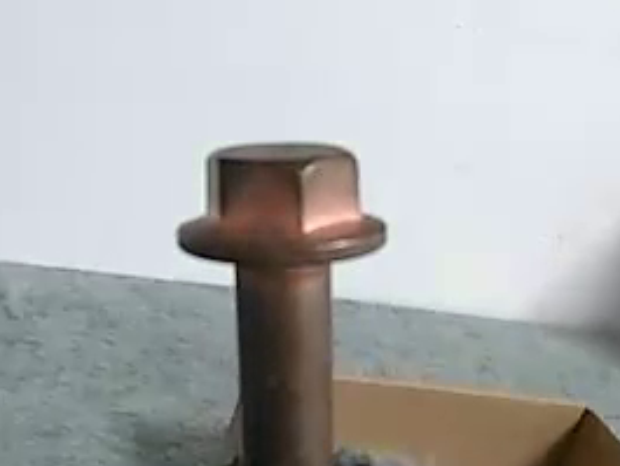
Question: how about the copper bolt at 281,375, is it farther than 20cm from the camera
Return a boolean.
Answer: false

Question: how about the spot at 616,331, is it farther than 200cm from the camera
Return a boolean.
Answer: false

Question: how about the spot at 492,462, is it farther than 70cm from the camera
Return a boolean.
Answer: false

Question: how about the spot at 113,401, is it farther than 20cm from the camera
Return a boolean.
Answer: true

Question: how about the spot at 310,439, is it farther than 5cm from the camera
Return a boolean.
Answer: true

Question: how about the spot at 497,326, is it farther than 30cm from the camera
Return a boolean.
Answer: true

